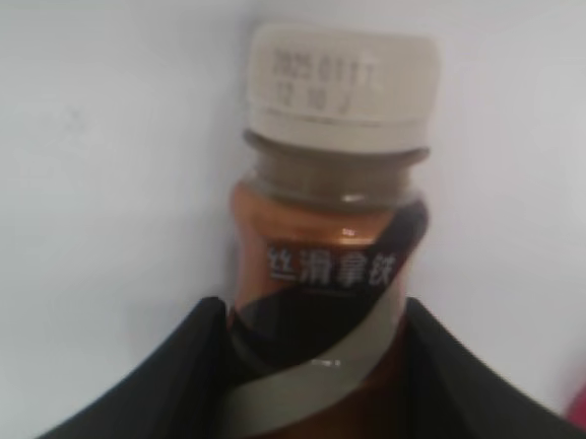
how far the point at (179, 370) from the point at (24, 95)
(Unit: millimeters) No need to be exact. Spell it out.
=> seventy millimetres
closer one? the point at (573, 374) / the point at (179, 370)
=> the point at (179, 370)
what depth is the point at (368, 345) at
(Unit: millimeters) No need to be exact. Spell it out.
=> eighty-three millimetres
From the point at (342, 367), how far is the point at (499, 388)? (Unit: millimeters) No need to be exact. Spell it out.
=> twenty-five millimetres
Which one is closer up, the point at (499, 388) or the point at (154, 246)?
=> the point at (499, 388)
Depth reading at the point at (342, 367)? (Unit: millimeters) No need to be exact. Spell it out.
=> eighty-two millimetres
